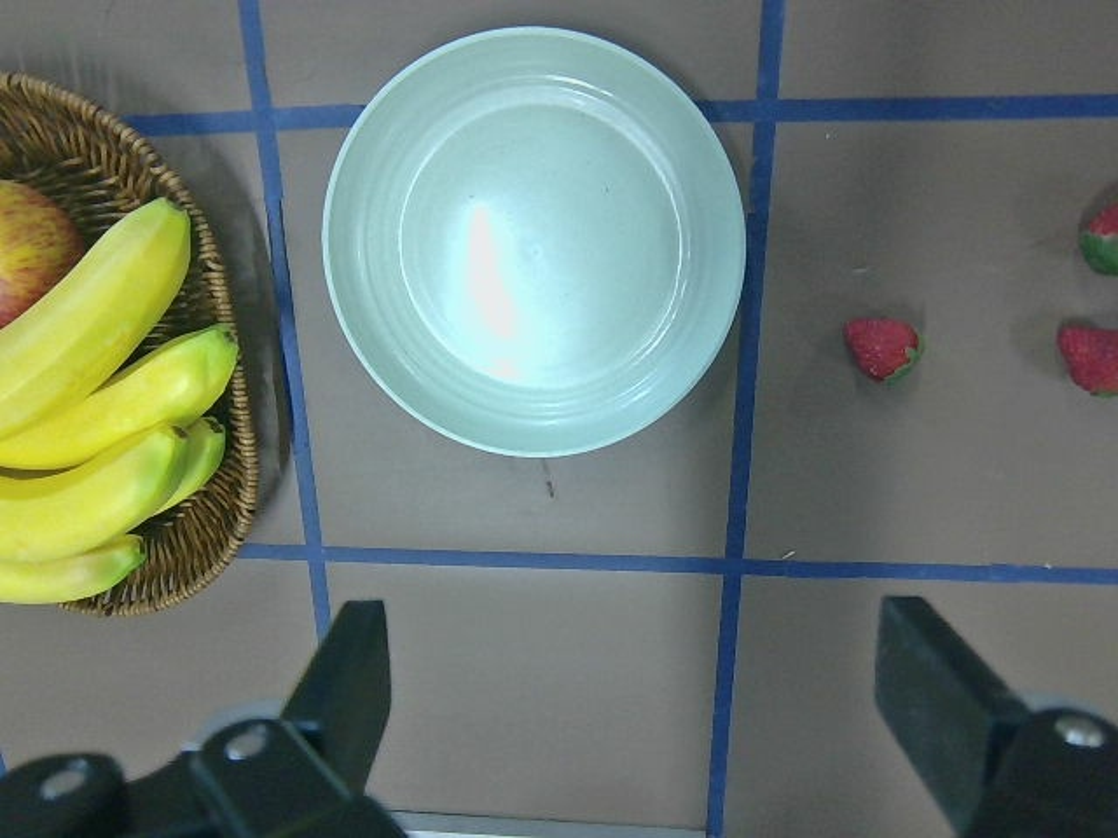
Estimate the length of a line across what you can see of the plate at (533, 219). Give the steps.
Real span ≈ 19.7 cm
Edges: (324, 242), (745, 242)
Span in the image = 745 - 324 = 421 px
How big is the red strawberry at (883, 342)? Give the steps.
Real span ≈ 3.0 cm
Edges: (883, 318), (883, 381)
Span in the image = 381 - 318 = 63 px
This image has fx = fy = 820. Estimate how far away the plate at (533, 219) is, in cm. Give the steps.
Distance = focal length × real span / span in the image = 820 × 19.7 / 421 = 38.4 cm
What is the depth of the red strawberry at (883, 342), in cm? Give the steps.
Distance = focal length × real span / span in the image = 820 × 3.0 / 63 = 39.0 cm
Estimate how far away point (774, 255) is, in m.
0.397
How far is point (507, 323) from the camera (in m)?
0.411
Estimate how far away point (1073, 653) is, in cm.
45.6
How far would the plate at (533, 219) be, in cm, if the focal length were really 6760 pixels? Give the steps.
Distance = focal length × real span / span in the image = 6760 × 19.7 / 421 = 316.3 cm
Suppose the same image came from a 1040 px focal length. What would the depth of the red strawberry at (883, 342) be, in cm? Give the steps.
Distance = focal length × real span / span in the image = 1040 × 3.0 / 63 = 49.5 cm
